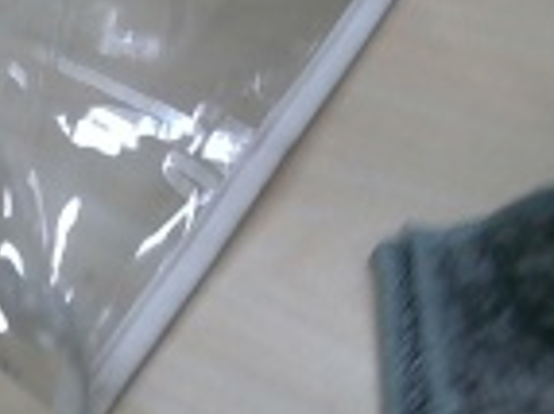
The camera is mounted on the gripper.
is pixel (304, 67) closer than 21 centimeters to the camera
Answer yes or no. No.
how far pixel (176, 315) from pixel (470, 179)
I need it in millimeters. Approximately 94 millimeters.
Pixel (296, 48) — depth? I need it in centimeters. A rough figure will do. Approximately 29 centimeters.
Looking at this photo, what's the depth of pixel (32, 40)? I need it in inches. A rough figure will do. Approximately 11 inches.
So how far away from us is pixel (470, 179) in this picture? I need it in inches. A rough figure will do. Approximately 10 inches.
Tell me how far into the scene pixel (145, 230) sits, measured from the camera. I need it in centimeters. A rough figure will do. Approximately 24 centimeters.
